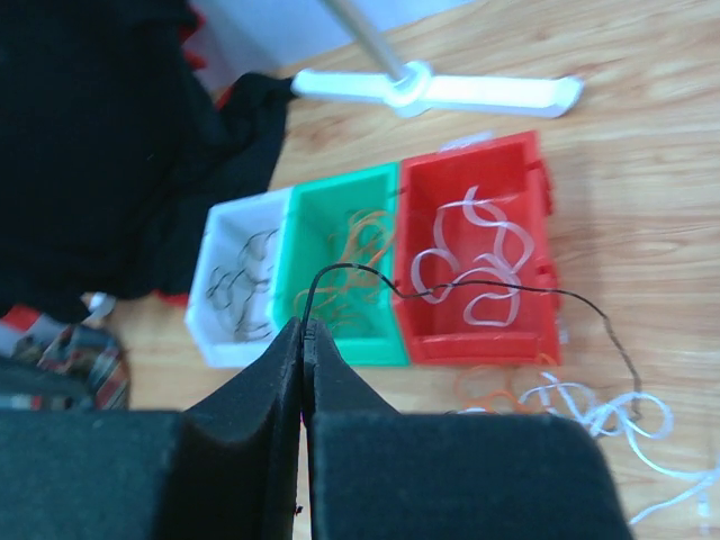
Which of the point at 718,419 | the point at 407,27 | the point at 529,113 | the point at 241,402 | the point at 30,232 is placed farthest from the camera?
the point at 407,27

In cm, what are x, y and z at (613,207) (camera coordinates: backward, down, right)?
(-42.2, -5.3, 21.4)

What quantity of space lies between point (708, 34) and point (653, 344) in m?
0.28

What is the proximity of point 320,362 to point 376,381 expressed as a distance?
37.2 centimetres

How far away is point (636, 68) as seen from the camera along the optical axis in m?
0.46

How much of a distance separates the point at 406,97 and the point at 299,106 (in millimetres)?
192

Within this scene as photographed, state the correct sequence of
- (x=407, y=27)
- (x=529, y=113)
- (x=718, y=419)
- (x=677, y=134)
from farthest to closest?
(x=407, y=27) → (x=529, y=113) → (x=677, y=134) → (x=718, y=419)

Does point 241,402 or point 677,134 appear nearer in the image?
point 241,402

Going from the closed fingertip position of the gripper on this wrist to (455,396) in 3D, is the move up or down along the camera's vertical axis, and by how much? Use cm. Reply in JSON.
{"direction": "down", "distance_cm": 9.1}

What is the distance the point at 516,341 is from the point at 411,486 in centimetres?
36.6

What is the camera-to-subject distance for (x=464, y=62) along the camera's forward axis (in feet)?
1.85

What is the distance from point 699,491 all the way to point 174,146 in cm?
69.2

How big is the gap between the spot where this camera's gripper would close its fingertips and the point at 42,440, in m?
0.12

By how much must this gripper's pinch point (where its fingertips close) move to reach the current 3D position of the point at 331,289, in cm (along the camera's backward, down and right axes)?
(-37.4, 0.2, -1.6)

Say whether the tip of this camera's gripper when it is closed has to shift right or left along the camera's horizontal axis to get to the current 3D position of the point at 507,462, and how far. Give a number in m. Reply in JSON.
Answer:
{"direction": "right", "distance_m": 0.026}

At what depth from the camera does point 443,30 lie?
598 mm

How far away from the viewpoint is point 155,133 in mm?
649

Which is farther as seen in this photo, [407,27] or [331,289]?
[407,27]

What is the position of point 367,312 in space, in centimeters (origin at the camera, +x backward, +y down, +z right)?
(-49.3, 4.3, 0.7)

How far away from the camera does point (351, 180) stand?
0.47m

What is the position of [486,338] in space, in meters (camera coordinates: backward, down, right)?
(-0.385, 0.053, 0.098)

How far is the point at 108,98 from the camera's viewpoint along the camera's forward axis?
574mm

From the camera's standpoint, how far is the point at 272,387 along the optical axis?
0.09 metres

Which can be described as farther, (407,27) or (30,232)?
(407,27)

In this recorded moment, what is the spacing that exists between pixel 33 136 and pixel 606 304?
1.936ft

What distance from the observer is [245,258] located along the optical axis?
0.59m

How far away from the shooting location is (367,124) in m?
0.60
